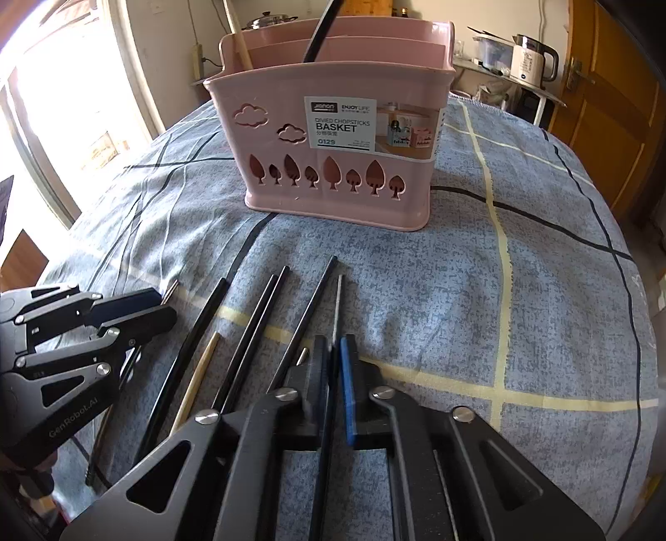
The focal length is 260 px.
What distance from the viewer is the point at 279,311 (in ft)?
0.461

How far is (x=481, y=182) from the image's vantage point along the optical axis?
0.633 ft

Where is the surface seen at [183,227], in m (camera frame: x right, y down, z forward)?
(-0.124, -0.044, 0.186)

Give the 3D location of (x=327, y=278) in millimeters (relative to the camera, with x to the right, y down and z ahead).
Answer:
(-2, -1, 149)

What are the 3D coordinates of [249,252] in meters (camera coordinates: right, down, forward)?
(-0.055, -0.018, 0.165)

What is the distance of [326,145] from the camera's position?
13.6cm

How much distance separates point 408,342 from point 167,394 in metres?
0.139

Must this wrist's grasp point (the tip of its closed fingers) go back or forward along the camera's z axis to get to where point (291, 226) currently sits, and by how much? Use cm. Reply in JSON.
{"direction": "forward", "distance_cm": 4.5}

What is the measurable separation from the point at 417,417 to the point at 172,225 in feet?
0.736

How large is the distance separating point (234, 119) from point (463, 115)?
336 mm

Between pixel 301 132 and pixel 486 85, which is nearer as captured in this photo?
pixel 301 132

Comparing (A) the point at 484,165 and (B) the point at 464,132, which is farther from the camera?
(B) the point at 464,132

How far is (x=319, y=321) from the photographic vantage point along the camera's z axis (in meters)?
0.136

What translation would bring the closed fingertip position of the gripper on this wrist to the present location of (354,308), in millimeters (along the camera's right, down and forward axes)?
(11, -21, 8)

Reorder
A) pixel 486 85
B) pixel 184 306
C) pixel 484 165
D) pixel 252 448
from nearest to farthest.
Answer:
pixel 252 448, pixel 184 306, pixel 484 165, pixel 486 85

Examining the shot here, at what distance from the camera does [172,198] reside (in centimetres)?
21.5

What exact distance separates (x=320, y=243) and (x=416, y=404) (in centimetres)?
11.8

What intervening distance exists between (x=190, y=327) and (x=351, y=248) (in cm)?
11.3

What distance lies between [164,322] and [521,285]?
225 millimetres

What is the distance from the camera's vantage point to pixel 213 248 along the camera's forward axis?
0.558ft

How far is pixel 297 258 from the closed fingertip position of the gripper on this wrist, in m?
0.063

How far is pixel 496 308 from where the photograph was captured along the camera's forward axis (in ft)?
0.413

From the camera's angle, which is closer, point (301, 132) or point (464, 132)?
point (301, 132)

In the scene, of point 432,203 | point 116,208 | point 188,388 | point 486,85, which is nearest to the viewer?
point 188,388

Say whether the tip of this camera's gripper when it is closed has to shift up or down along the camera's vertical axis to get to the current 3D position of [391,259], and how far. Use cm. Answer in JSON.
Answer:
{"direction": "up", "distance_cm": 4.9}

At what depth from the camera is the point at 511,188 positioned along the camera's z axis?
187mm

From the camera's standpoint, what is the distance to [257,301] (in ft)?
0.471
